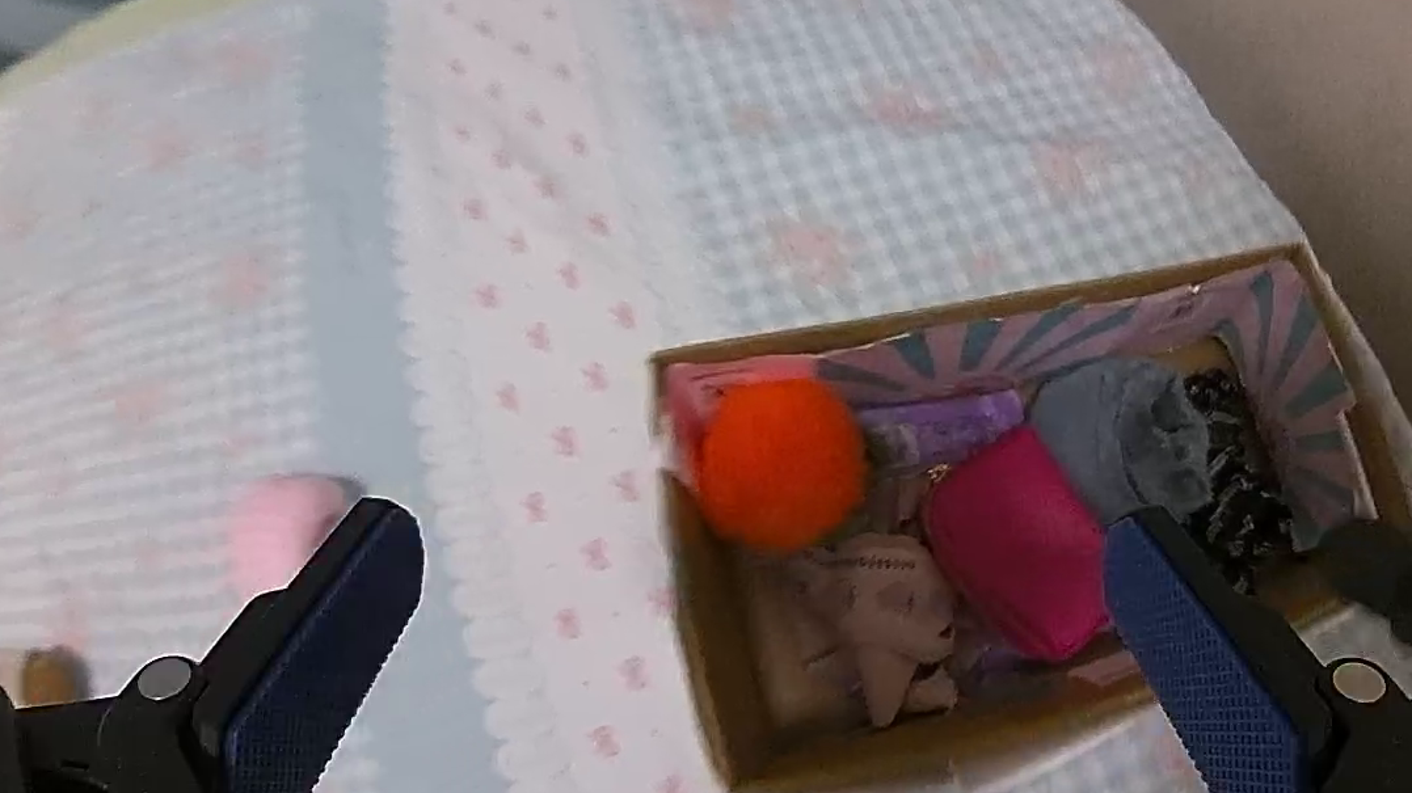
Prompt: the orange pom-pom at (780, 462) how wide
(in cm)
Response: 6.6 centimeters

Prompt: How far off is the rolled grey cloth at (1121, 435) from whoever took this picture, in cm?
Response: 30.3 centimeters

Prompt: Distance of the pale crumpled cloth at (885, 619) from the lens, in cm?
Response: 29.9 centimeters

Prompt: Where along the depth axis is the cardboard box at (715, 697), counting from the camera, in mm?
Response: 236 millimeters

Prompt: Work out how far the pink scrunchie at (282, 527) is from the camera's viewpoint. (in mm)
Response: 312 millimeters

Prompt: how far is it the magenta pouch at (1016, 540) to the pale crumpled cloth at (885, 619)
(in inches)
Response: 2.4 inches

